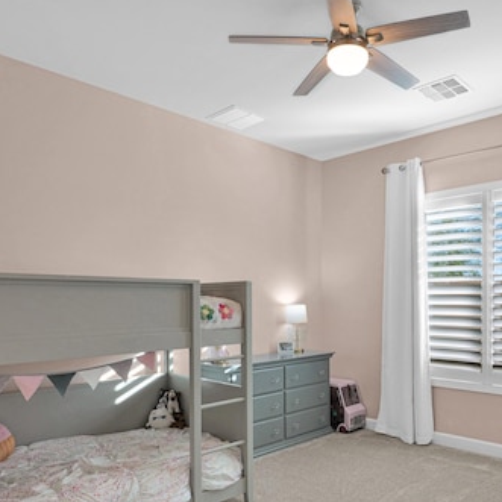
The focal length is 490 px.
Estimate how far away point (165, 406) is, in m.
3.682
